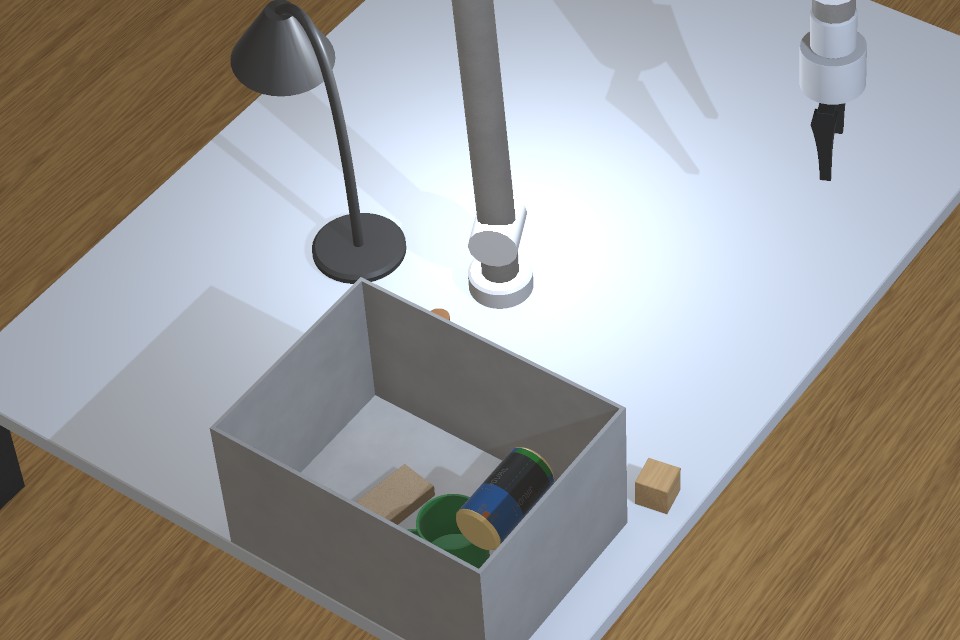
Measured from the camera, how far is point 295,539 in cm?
323.1

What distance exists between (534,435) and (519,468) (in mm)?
123

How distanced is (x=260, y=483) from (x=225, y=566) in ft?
3.865

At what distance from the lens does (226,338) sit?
358.2 centimetres

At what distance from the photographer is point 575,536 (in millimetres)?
3205

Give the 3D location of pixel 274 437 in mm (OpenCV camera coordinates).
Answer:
(-257, 147, 3314)

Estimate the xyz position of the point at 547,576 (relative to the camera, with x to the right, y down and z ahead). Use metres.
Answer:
(0.081, 0.308, 3.183)

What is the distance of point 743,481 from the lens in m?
4.412

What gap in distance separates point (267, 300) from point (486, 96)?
489mm

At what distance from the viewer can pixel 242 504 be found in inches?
128.24

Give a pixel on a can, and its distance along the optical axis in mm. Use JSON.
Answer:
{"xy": [504, 498], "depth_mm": 3181}

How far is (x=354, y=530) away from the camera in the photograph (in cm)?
312.5

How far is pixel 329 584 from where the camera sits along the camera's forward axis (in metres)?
3.253

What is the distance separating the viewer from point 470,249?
3.526 m

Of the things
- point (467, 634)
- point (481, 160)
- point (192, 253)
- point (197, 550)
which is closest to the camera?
point (467, 634)

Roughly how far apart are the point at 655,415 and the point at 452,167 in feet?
1.809

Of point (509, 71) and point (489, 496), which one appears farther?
point (509, 71)

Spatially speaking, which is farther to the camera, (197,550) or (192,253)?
(197,550)
